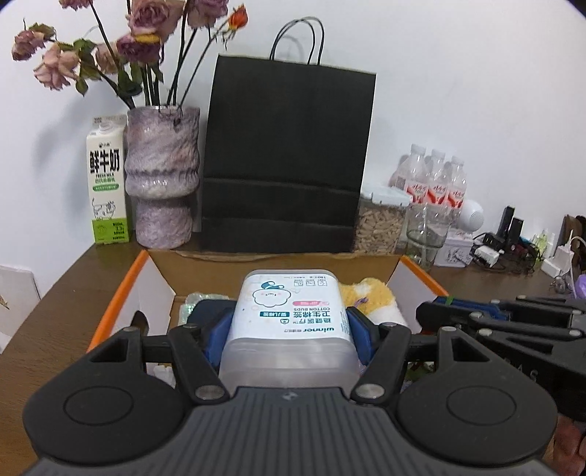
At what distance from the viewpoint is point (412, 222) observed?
1.591 ft

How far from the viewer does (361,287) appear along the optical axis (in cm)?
29.2

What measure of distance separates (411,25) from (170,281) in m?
0.67

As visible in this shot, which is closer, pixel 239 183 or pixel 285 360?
pixel 285 360

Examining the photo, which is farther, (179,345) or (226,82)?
(226,82)

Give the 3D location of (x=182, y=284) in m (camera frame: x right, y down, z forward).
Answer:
(-0.129, 0.047, 0.309)

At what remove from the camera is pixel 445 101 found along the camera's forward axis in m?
0.49

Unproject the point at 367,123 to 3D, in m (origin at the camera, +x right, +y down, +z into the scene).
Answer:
(0.119, -0.188, 0.384)

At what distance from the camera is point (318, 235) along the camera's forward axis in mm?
459

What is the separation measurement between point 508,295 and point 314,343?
0.53m

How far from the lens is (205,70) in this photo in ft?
1.36

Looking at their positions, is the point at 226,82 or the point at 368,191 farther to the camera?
the point at 368,191

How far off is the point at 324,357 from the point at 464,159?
26.25 inches

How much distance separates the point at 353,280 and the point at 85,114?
0.61 m

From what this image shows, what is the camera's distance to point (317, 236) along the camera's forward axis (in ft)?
1.51

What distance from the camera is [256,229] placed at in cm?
44.3

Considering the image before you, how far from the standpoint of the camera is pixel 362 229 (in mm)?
478

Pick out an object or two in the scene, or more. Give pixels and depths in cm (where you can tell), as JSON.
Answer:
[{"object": "open cardboard box", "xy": [128, 293], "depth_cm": 21.6}, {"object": "cotton bud box", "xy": [289, 311]}]
